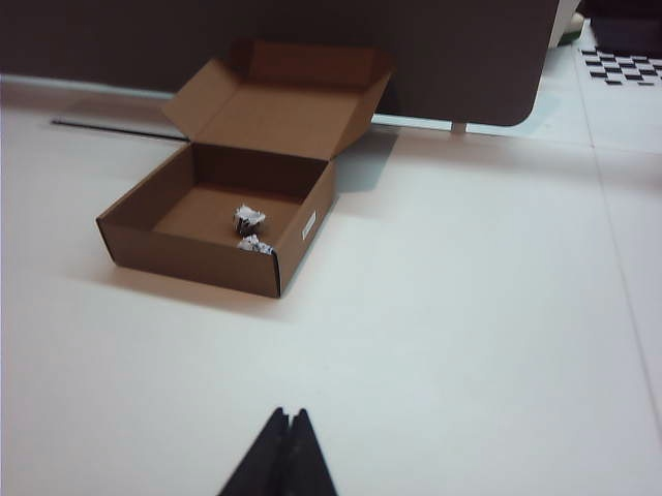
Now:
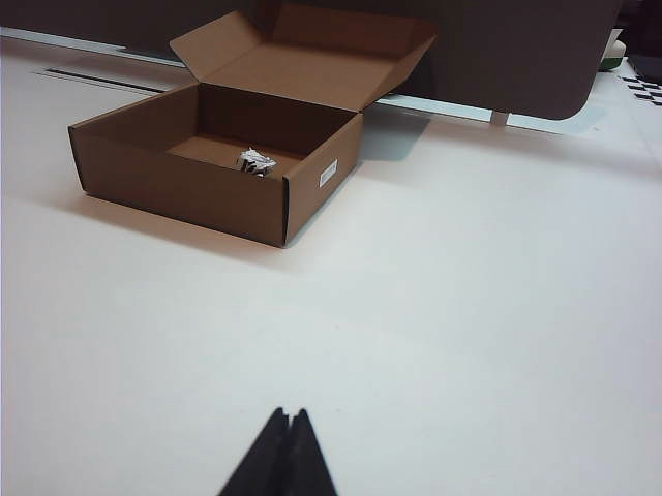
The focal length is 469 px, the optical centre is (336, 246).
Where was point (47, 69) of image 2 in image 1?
[51, 121]
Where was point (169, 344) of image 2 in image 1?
[203, 397]
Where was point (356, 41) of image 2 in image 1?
[324, 75]
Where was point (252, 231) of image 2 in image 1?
[253, 288]
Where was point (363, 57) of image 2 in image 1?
[331, 92]
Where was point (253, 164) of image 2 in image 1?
[247, 221]
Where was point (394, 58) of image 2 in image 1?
[359, 90]
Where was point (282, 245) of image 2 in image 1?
[278, 297]
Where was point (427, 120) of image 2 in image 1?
[395, 136]
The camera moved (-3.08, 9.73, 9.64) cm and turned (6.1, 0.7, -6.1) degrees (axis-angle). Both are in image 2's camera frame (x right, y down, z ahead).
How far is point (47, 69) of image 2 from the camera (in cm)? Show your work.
In image 1: (51, 121)
Lens distortion: small
Without the rotation = (51, 121) rotated by (-6.1, -0.7, 6.1) degrees = (63, 143)
Disparity in y = 143 − 69 = 74 px
Pixels from centre = 143 − 246 = -103 px
Depth = (focal length × move down − pixels from centre × move ahead) / disparity = (469 × 9.73 − (-103) × 9.64) / 74 = (4563.37 − (-992.92)) / 74 = 5556.29 / 74 = 75.1 cm
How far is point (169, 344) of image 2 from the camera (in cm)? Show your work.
In image 1: (203, 397)
Lens distortion: small
Without the rotation = (203, 397) rotated by (-6.1, -0.7, 6.1) degrees = (173, 439)
Disparity in y = 439 − 344 = 95 px
Pixels from centre = 439 − 246 = 193 px
Depth = (focal length × move down − pixels from centre × move ahead) / disparity = (469 × 9.73 − 193 × 9.64) / 95 = (4563.37 − 1860.52) / 95 = 2702.85 / 95 = 28.5 cm
